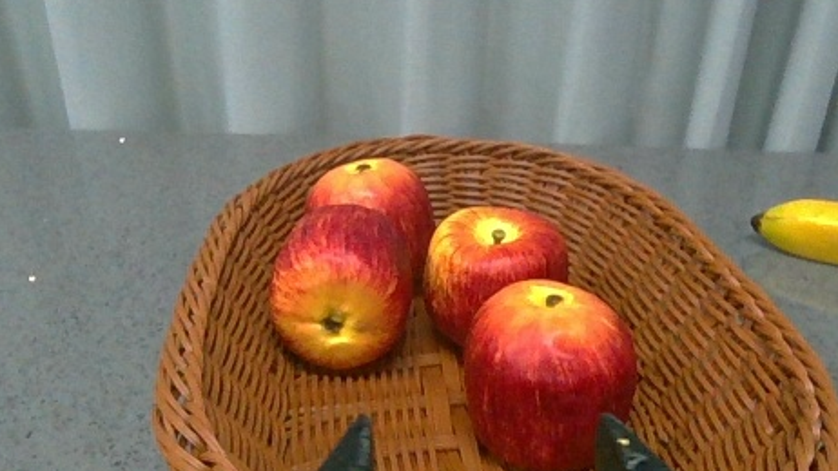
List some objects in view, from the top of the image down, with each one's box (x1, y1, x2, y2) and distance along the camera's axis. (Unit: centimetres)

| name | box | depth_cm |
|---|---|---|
| red apple | [307, 158, 435, 277] | 37.1 |
| red apple | [268, 205, 414, 370] | 30.9 |
| red apple | [423, 207, 568, 344] | 32.8 |

